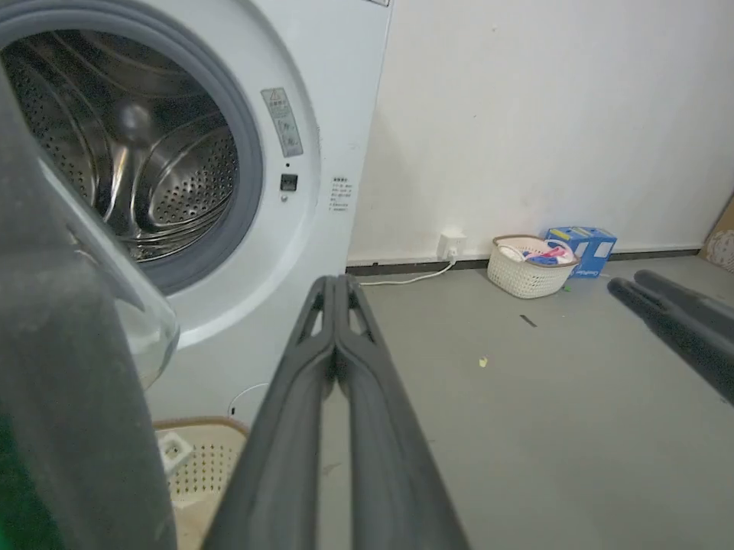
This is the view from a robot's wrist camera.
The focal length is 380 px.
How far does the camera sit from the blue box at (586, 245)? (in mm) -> 1508 millimetres.
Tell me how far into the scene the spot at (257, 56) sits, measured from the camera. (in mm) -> 386 millimetres.
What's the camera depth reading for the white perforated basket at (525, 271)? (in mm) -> 1319 millimetres.
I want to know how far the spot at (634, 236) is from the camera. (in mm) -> 1751 millimetres.
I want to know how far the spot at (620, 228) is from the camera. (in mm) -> 1689 millimetres.
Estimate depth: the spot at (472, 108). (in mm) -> 1132 millimetres.
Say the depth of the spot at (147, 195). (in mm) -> 744 millimetres.
